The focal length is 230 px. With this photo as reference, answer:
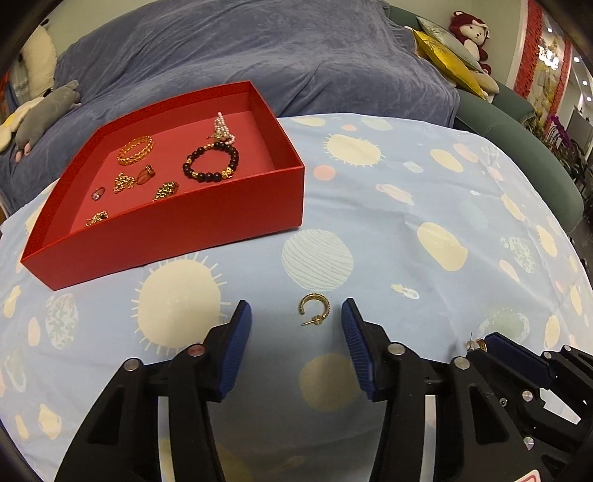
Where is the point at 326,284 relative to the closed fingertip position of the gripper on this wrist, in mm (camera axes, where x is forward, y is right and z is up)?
(9, 18, 13)

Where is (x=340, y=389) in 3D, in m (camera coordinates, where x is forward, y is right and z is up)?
(0.103, 0.022, -0.074)

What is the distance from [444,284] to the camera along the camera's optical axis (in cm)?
13.9

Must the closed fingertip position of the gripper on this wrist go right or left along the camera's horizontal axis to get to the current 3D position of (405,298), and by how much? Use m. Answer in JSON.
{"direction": "right", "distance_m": 0.070}

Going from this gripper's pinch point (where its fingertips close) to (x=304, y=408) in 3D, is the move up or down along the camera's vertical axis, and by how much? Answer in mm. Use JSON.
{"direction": "down", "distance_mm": 46}

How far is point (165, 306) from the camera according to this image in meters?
0.123

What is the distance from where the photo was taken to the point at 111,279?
0.129 m

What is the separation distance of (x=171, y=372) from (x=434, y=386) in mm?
94

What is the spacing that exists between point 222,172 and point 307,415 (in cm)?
19.1

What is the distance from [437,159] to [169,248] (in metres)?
0.311

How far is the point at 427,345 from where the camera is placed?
11.6cm

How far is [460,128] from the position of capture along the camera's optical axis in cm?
71.8

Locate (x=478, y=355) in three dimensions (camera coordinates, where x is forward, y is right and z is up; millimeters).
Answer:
(86, 98, -58)

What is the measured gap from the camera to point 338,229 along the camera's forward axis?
0.540ft

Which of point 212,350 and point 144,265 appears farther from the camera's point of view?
point 144,265

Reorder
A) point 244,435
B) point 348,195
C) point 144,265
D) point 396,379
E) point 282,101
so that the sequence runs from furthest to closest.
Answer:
point 282,101 → point 348,195 → point 144,265 → point 244,435 → point 396,379

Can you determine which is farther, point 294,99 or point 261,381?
point 294,99

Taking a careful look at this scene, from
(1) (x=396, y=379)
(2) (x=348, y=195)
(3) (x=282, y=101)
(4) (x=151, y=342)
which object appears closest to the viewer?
(1) (x=396, y=379)

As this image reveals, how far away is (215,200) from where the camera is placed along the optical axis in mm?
117

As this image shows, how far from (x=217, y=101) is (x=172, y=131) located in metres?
0.076

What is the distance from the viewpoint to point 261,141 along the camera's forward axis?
227mm

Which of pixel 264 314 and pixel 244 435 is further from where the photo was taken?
pixel 264 314

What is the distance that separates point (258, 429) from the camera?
0.288 ft

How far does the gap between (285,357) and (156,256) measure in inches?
4.19

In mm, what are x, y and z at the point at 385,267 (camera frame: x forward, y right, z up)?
(147, 59, -12)

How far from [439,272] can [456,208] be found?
93 mm

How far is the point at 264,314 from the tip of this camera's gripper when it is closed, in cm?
1.9
